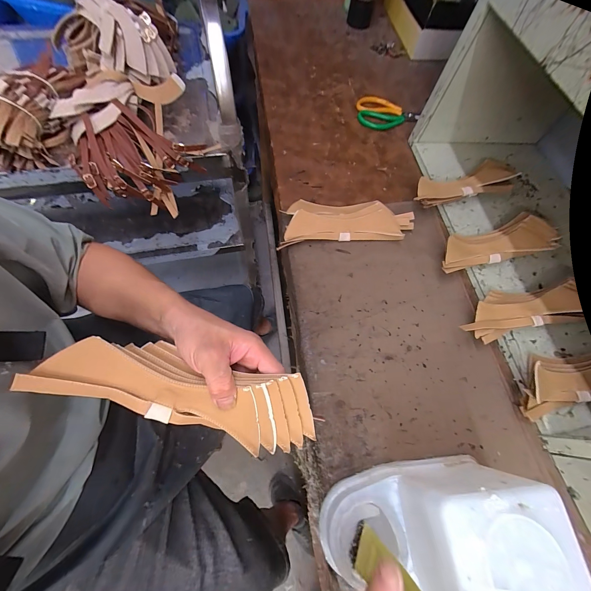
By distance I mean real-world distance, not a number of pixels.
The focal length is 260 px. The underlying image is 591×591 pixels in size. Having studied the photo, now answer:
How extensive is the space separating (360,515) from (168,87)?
0.668m

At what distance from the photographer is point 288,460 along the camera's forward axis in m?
0.926

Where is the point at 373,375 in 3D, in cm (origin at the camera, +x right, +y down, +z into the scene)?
(10.9, 11.2, 36.7)

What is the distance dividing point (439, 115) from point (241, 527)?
833 millimetres

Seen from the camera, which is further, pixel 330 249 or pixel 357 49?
pixel 357 49

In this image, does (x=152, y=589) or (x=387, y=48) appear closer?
(x=152, y=589)

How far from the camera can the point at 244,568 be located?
0.426 metres

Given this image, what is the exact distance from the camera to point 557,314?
0.399 m

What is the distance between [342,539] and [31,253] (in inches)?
16.69

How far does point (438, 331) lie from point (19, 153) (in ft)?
2.291

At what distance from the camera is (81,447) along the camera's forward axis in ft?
0.950

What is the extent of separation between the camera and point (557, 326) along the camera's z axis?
16.22 inches

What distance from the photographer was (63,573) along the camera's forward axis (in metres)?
0.318

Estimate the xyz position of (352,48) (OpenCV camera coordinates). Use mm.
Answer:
(147, -637, 677)

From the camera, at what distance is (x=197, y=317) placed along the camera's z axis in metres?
0.259

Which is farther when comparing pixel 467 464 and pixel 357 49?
pixel 357 49

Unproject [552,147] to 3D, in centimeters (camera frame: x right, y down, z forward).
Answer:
(54.1, -31.1, 55.2)

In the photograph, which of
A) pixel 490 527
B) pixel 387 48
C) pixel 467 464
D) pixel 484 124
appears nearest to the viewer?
pixel 490 527

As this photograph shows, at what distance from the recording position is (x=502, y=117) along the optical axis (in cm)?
51.3

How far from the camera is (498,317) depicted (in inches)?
14.98

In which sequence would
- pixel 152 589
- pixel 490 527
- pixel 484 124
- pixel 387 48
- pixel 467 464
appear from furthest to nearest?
pixel 387 48
pixel 484 124
pixel 152 589
pixel 467 464
pixel 490 527

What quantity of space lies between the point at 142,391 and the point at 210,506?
1.190 feet

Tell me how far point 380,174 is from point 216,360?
0.477m
